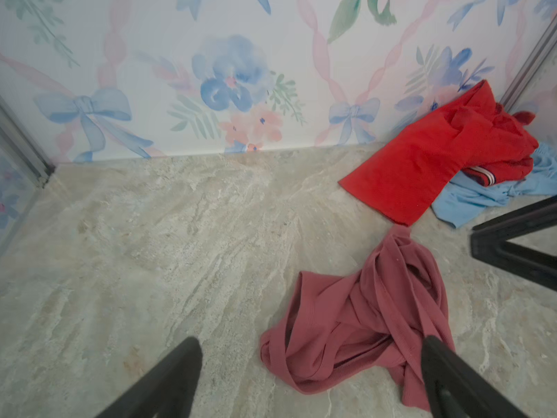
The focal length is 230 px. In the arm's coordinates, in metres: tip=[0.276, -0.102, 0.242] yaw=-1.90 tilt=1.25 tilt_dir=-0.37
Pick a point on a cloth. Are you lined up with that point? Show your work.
Cloth: pixel (357, 321)
Spot straight below the gripper: below the image
Offset right in the image ≈ 0.091 m
Offset up in the image ≈ 0.101 m
Image right, in the arm's axes = (cos(yaw), sin(yaw)) = (cos(-1.90), sin(-1.90)) = (-0.323, -0.946)
Image up, in the arm's axes = (-sin(yaw), cos(yaw)) = (0.946, -0.323)
Move = offset right · image right + offset up · image up = 0.091 · (-0.323, -0.946) + 0.101 · (0.946, -0.323) = (0.066, -0.119) m
Target = tip + move = (0.276, -0.102) + (0.066, -0.119) = (0.342, -0.221) m
Length of the move = √(0.066² + (-0.119)²) = 0.136 m
Lined up (within 0.02 m)? 0.136 ≥ 0.02, so no
